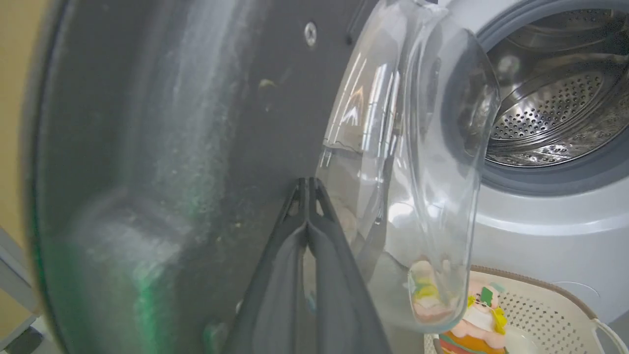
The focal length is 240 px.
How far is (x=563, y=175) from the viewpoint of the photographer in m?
0.405

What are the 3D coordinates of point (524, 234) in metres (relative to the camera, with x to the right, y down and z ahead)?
(0.424, 0.128, 0.460)

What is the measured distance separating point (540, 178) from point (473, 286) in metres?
0.246

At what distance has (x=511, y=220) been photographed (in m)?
0.474

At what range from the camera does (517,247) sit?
18.84 inches

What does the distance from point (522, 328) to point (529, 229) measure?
248mm

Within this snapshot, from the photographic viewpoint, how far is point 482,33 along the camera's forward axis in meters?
0.350

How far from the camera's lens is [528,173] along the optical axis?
44.0 centimetres

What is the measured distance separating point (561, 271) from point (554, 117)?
0.362m

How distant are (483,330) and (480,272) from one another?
0.109m

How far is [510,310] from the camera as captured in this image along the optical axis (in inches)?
20.12

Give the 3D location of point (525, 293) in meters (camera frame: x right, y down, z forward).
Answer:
(0.447, 0.258, 0.477)

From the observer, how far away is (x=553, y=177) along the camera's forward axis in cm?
41.6

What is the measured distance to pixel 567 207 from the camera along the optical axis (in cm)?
41.9

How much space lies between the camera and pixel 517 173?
0.448 m

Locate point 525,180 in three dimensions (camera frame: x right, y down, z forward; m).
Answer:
(0.404, 0.020, 0.439)

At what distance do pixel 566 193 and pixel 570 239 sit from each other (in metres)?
0.095
